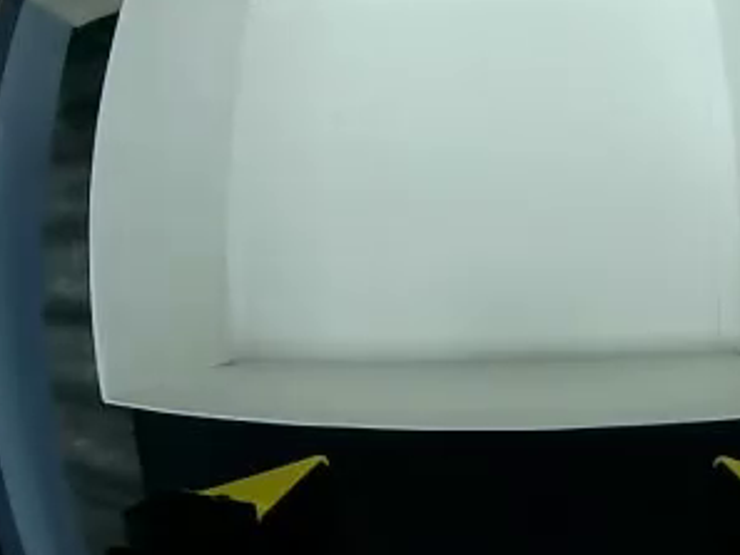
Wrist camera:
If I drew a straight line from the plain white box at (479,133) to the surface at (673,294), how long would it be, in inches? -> roughly 6.7 in
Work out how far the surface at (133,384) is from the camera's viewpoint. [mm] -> About 276 mm.
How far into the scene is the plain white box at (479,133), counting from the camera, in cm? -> The depth is 33.7 cm.
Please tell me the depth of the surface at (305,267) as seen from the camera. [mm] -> The camera is 373 mm from the surface at (305,267).
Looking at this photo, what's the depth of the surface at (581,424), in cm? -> The surface at (581,424) sits about 19.8 cm away.
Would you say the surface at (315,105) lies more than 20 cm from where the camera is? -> yep
